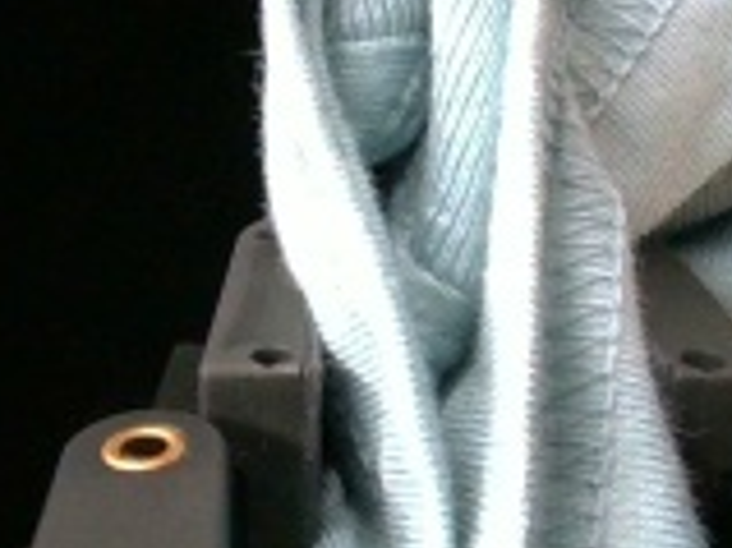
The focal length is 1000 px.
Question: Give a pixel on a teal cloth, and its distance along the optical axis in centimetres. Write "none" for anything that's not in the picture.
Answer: (517, 458), 7.2 cm

